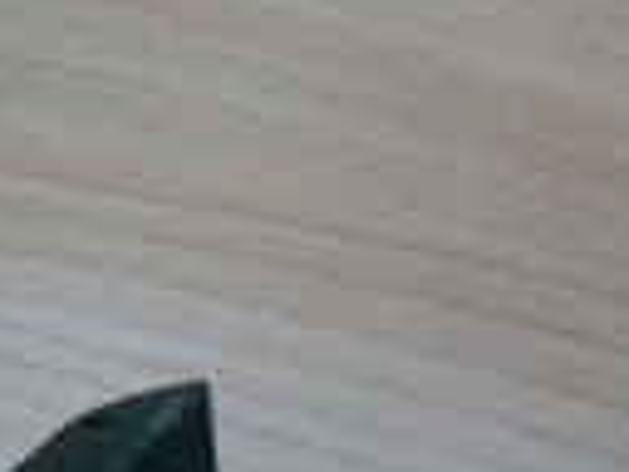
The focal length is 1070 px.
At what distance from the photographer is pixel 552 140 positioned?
0.18 meters

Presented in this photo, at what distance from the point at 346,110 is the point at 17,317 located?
6.1 centimetres

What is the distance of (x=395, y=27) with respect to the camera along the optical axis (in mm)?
198

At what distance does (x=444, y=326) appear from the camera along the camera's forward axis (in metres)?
0.15

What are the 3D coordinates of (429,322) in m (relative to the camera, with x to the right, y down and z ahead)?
(0.017, 0.013, 0.157)

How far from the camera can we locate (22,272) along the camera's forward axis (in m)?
0.17

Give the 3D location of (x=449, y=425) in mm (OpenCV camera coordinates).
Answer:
(19, 26, 145)

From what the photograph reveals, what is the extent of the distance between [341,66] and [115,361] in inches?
2.61

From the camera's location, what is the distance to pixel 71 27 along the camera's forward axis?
0.21 metres

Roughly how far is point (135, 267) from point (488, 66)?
2.71 inches

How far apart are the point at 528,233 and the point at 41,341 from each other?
7.3 cm

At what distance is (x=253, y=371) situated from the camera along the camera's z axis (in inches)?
6.12

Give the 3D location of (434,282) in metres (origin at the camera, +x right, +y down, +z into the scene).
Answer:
(0.018, 0.007, 0.161)

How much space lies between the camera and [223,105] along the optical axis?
190 millimetres

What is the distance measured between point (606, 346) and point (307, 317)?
4.4 cm

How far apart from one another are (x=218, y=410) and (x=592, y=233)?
6.2 centimetres

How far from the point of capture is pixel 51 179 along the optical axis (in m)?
0.18

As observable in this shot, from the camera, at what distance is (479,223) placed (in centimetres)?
16.7
